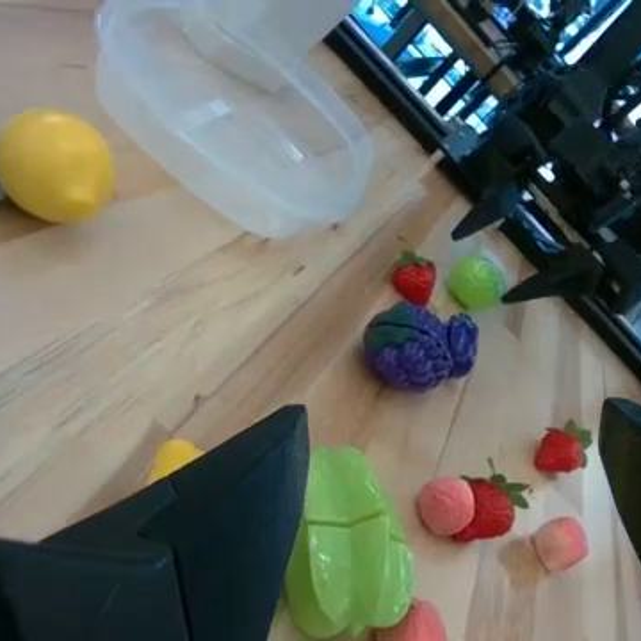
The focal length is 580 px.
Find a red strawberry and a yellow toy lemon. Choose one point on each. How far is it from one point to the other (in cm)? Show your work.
Red strawberry: at (497, 495), depth ≈ 31.4 cm
Yellow toy lemon: at (56, 171), depth ≈ 22.3 cm
Gap across the image ≈ 24.2 cm
Depth gap = 31.4 − 22.3 = 9.1 cm
Straight-line distance = √(gap across the image² + depth gap²) = √(24.2² + 9.1²) = 25.9 cm
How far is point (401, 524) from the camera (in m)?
0.289
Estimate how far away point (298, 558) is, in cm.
21.0
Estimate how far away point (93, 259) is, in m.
0.252
